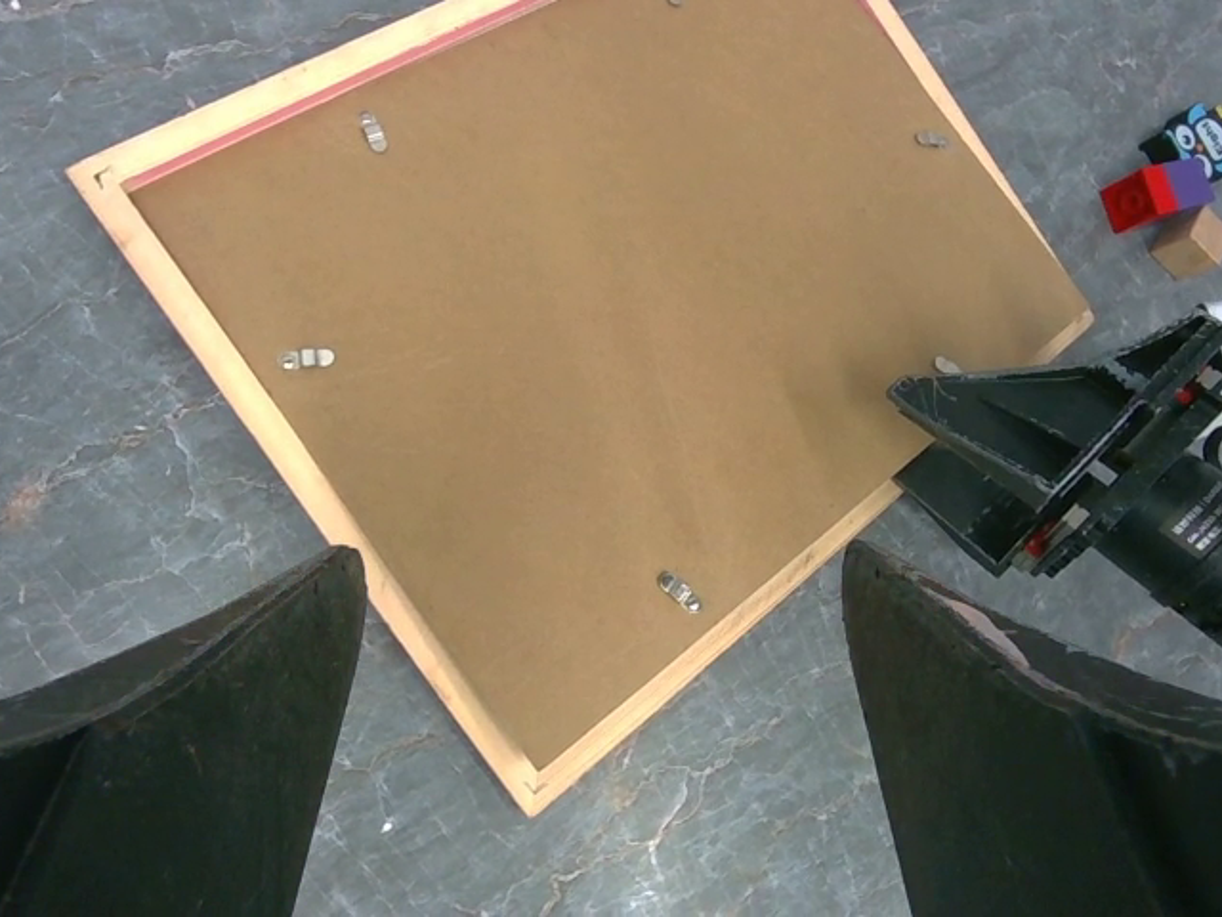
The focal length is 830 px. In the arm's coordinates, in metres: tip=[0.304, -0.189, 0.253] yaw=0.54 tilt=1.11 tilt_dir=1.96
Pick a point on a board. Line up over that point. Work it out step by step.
Board: at (678, 228)
Spot straight below the gripper: (448, 607)
Gap right in the image ≈ 0.112 m
Gap up in the image ≈ 0.196 m
Image right, in the arm's axes = (cos(yaw), sin(yaw)) = (cos(0.54), sin(0.54)) = (0.858, 0.514)
Image up, in the arm's axes = (-sin(yaw), cos(yaw)) = (-0.514, 0.858)
Move = gap right * image right + gap up * image up = 0.112 * (0.858, 0.514) + 0.196 * (-0.514, 0.858) = (-0.005, 0.226) m
Target = tip + move = (0.304, -0.189) + (-0.005, 0.226) = (0.299, 0.037) m
Distance to move = sqrt((-0.005)^2 + 0.226^2) = 0.226 m
Lined up already (within 0.02 m)? 0.226 >= 0.02, so no
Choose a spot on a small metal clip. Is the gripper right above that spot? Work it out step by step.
Small metal clip: at (369, 123)
Spot straight below the gripper: (448, 607)
Gap right in the image ≈ -0.046 m
Gap up in the image ≈ 0.222 m
Image right, in the arm's axes = (cos(yaw), sin(yaw)) = (cos(0.54), sin(0.54)) = (0.858, 0.514)
Image up, in the arm's axes = (-sin(yaw), cos(yaw)) = (-0.514, 0.858)
Move = gap right * image right + gap up * image up = -0.046 * (0.858, 0.514) + 0.222 * (-0.514, 0.858) = (-0.154, 0.167) m
Target = tip + move = (0.304, -0.189) + (-0.154, 0.167) = (0.150, -0.022) m
Distance to move = sqrt((-0.154)^2 + 0.167^2) = 0.227 m
Lined up (within 0.02 m)? 0.227 >= 0.02, so no
